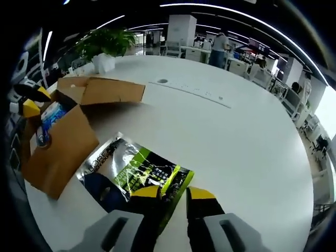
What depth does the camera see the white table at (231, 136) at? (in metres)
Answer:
0.213
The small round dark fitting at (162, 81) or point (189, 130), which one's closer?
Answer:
point (189, 130)
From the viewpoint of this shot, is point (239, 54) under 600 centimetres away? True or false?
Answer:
True.
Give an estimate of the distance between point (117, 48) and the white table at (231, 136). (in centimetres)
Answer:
68.0
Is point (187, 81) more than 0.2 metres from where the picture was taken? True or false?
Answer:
True.
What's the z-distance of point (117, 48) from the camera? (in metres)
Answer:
0.414
